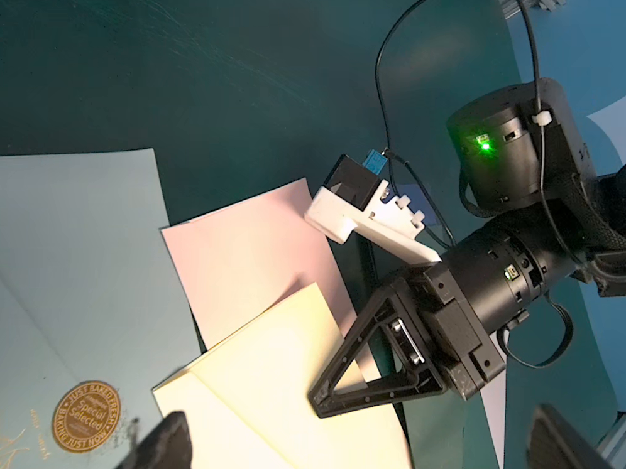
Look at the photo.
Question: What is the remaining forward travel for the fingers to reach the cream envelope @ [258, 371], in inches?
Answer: 4.1 in

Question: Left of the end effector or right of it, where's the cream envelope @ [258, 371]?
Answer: left

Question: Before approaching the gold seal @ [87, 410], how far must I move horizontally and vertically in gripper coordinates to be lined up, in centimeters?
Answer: left by 11.6 cm, then down by 7.5 cm

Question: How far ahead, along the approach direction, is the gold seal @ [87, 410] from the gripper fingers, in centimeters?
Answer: 5.5 cm

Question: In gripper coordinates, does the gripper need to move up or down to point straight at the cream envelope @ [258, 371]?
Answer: down

